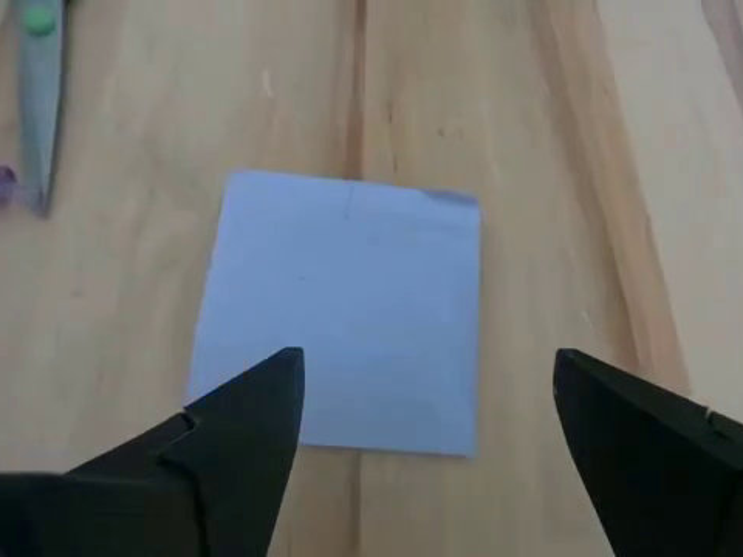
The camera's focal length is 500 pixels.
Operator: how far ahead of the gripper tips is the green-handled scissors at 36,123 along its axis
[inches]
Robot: Approx. 3.5 in.
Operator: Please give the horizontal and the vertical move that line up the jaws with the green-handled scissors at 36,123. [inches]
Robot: 5.3 in to the left and 1.9 in up.
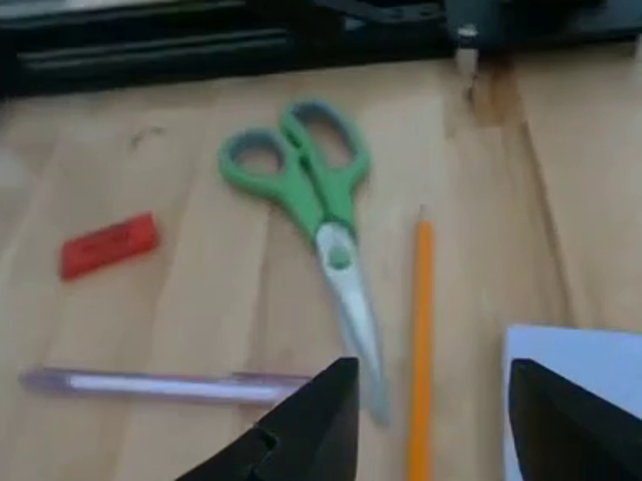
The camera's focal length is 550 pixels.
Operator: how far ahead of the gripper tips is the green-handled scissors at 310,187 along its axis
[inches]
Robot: Approx. 7.2 in.
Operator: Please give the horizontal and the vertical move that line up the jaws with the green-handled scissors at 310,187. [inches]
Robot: 2.0 in to the left and 0.2 in up.
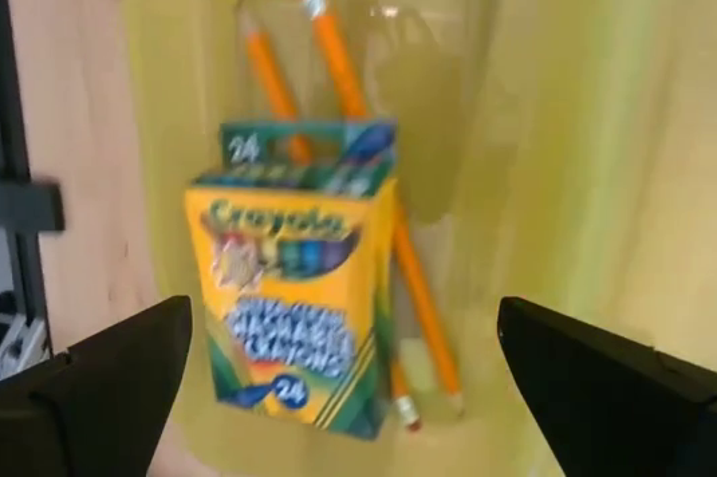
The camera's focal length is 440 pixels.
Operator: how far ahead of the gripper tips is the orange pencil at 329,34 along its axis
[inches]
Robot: Approx. 2.7 in.
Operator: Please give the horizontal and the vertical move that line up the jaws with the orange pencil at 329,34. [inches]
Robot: 0.1 in to the left and 2.7 in up.
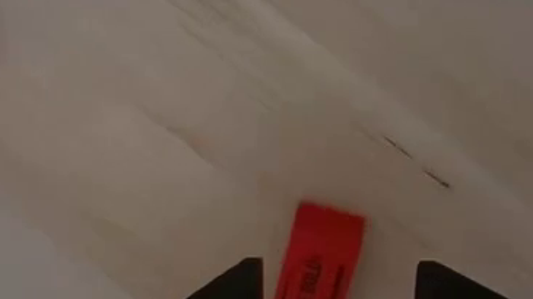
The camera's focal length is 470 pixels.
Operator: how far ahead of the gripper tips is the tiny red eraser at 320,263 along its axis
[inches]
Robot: Approx. 1.1 in.
